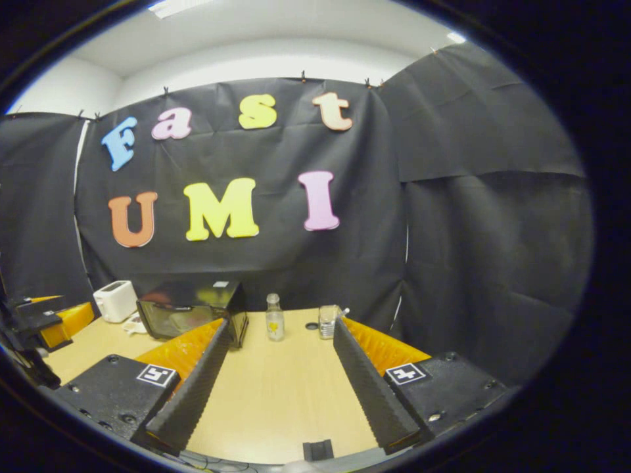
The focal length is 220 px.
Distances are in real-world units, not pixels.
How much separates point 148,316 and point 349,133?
1.288 metres

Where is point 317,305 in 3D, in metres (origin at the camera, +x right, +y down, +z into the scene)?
(0.018, 0.381, 0.977)

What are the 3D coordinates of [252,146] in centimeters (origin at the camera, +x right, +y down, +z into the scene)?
(-29.8, -52.2, 93.4)

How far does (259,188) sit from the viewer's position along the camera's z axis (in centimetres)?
92.8

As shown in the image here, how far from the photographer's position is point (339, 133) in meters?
0.998

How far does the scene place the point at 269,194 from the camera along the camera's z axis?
930mm

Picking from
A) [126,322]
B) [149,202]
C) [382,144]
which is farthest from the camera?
[382,144]

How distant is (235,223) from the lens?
2.961 ft

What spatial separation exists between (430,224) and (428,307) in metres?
0.408

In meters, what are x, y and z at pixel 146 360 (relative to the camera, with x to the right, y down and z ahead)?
(-0.081, 0.073, 0.061)

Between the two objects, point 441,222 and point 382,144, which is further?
point 382,144

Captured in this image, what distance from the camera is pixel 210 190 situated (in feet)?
2.915

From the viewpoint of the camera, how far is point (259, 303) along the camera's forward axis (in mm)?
928

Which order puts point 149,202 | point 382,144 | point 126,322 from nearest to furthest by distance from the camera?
point 126,322 < point 149,202 < point 382,144

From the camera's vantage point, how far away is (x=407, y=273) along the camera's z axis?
0.991 m

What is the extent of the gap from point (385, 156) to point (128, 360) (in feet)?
3.880

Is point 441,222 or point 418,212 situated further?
point 418,212

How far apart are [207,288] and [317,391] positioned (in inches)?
20.69

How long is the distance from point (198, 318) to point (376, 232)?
2.807 feet

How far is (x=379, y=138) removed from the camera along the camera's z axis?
995 mm

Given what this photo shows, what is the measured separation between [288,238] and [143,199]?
77.0 cm

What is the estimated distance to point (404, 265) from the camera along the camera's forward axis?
1023 millimetres
